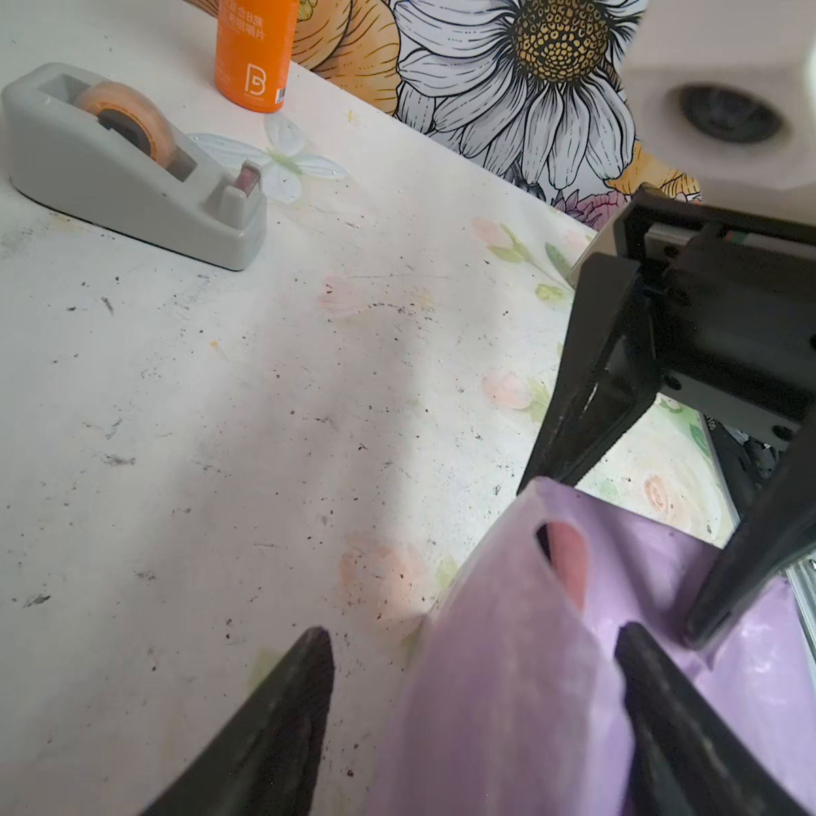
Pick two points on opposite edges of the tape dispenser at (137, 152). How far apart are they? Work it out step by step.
Real span ≈ 6.7 cm
Edges: (110, 229), (154, 105)
Span in the image = sqrt((154 - 110)^2 + (229 - 105)^2) = 132 px
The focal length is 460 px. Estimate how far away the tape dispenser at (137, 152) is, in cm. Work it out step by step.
Distance from the camera = focal length * real span / span in the image = 460 * 6.7 / 132 = 23.3 cm
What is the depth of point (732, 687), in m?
0.109
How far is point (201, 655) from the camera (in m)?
0.173
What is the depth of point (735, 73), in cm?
6.8
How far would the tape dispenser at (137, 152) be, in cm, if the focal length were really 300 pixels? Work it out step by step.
Distance from the camera = focal length * real span / span in the image = 300 * 6.7 / 132 = 15.2 cm
